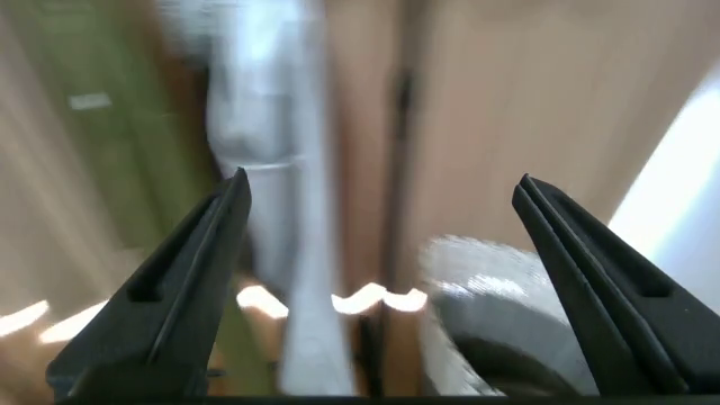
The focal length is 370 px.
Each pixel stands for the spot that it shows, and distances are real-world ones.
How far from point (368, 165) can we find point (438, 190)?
0.634 feet

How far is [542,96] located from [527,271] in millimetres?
359

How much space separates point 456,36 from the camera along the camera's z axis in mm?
651

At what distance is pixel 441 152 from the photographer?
0.812m

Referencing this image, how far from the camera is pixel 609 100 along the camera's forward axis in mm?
766

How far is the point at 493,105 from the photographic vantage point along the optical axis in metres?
0.755

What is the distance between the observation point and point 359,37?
62.6 cm

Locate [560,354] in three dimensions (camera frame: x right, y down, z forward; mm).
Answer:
(428, 319, 770)

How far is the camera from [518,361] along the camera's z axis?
2.798 feet

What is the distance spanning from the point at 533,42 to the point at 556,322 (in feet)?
1.790

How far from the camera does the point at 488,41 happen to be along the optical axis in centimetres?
66.8

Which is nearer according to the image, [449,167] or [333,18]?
[333,18]

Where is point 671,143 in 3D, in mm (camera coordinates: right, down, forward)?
(717, -137, 835)

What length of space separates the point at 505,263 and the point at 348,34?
51.7 centimetres

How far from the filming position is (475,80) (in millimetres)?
715

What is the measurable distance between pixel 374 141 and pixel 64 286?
30.00 inches

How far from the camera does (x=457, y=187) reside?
886 millimetres

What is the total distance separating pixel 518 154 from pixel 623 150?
0.248m

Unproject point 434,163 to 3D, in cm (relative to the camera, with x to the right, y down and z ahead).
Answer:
(17.4, -8.9, 83.1)

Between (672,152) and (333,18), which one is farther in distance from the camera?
(672,152)
